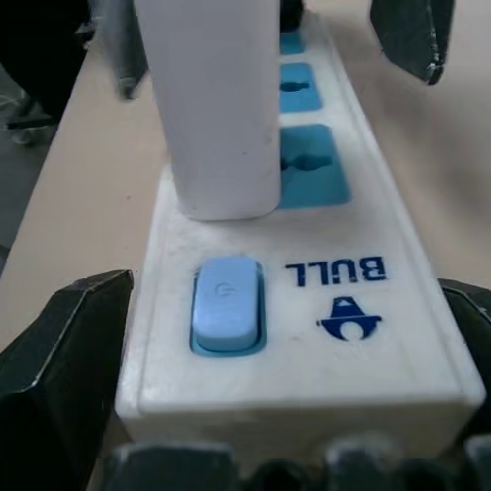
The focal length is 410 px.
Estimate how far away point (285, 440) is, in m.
0.067
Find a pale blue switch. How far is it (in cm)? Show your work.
Pixel: (226, 301)
Edges: (193, 304), (258, 304)
Apparent size = 258 − 193 = 65 px
Actual size ≈ 1.1 cm
Depth = focal length × actual size ÷ apparent size = 410 × 1.1 ÷ 65 = 6.9 cm
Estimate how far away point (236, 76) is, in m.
0.068
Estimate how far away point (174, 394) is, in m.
0.064
